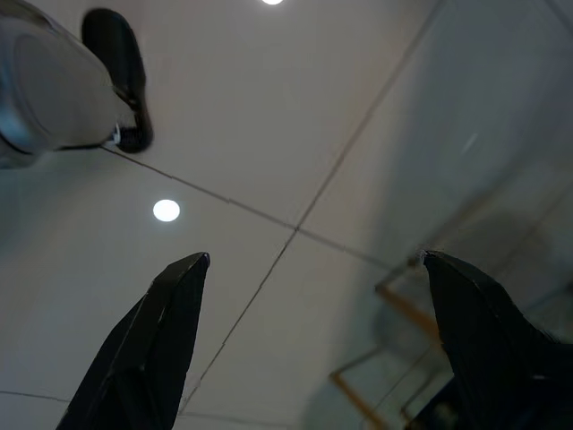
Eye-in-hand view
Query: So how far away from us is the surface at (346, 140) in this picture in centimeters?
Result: Roughly 64 cm.
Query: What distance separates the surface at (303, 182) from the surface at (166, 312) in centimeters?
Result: Roughly 58 cm in a straight line.
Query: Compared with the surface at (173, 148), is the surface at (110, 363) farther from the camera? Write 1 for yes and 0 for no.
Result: 0
